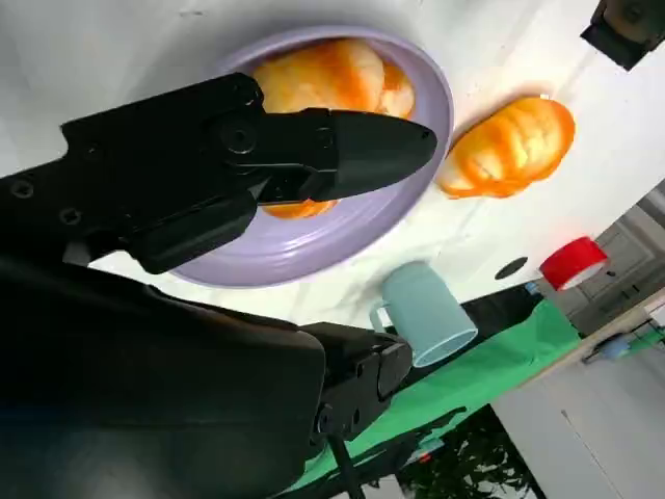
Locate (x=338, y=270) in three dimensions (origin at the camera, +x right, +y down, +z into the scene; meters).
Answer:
(0.006, 0.017, 0.406)

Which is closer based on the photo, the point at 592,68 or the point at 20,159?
the point at 20,159

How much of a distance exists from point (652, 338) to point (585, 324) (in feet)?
1.131

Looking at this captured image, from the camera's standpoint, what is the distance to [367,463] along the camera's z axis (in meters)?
1.095

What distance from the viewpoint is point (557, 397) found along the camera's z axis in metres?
2.199

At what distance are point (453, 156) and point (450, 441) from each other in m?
4.055

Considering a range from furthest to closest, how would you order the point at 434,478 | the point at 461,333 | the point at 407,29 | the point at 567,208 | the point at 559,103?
1. the point at 434,478
2. the point at 567,208
3. the point at 461,333
4. the point at 559,103
5. the point at 407,29

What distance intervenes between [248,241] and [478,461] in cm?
413.3

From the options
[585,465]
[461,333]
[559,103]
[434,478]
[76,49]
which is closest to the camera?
[76,49]

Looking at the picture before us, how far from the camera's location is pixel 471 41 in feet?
0.794

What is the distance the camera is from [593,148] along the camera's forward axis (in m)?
0.418

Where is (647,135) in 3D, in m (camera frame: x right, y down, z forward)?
(0.348, -0.130, 0.444)

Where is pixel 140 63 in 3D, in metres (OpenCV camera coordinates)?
(-0.084, -0.083, 0.176)

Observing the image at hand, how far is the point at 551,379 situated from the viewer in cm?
224.8

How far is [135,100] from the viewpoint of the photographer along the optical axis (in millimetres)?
188

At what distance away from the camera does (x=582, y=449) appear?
209.3cm

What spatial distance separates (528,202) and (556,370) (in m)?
2.147

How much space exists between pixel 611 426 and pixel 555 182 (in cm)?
234.5

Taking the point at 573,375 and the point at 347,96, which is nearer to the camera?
the point at 347,96

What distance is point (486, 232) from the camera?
0.480 metres

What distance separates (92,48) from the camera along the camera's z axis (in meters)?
0.164

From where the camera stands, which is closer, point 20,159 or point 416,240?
point 20,159

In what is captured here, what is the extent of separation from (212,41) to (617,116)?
1.270 feet
